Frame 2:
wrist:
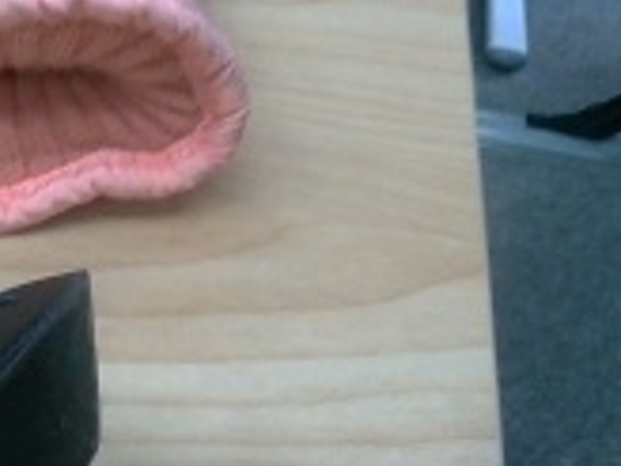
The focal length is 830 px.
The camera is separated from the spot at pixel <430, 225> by 7.0 inches.
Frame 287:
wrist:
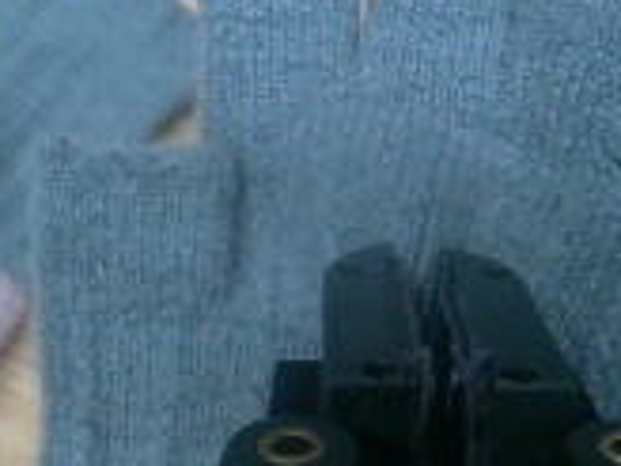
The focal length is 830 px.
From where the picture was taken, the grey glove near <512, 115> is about 4.2 inches away.
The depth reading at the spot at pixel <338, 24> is 4.3 inches.
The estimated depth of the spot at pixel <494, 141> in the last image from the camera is 4.2 inches.
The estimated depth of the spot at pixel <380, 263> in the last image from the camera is 3.8 inches.
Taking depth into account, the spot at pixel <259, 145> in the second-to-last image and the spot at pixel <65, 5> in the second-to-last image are 2.7 inches apart.
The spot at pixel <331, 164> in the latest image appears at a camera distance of 4.3 inches.
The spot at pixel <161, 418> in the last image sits 4.7 inches from the camera.
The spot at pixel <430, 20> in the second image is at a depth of 4.3 inches.
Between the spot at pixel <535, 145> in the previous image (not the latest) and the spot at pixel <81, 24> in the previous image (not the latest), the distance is 45.7 inches.
